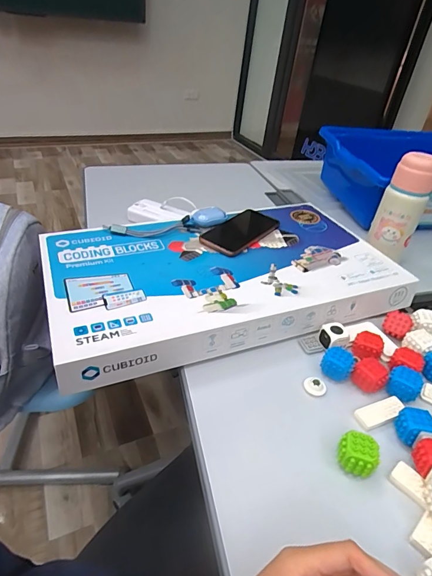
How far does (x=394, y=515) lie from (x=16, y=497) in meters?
0.89

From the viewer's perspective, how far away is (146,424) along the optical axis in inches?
50.49

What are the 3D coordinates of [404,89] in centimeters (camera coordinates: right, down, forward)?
(99.2, -104.8, 199.2)

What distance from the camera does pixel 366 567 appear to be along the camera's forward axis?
271mm

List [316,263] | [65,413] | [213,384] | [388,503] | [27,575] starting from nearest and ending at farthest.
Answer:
[27,575] < [388,503] < [213,384] < [316,263] < [65,413]

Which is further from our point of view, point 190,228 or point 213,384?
point 190,228

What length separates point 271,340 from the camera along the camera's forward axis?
537mm

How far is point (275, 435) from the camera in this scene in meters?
0.44

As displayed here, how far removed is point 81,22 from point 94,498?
245.7 cm

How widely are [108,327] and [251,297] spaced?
0.666ft

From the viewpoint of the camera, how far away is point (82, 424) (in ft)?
3.58

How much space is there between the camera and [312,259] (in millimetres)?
644

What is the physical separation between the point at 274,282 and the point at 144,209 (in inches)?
13.96

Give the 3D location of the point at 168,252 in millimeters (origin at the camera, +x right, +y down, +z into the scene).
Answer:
(-80, -60, 617)

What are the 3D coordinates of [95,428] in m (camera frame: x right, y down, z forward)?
(-0.350, 0.407, 1.089)

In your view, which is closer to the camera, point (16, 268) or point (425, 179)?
point (16, 268)

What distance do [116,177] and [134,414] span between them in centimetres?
78.4

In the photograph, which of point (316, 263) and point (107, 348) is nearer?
point (107, 348)

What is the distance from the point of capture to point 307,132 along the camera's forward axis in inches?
92.78

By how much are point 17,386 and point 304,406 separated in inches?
20.82

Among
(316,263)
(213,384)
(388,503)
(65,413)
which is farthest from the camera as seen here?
(65,413)

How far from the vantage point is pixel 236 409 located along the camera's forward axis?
0.46 m

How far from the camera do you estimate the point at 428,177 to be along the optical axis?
644mm
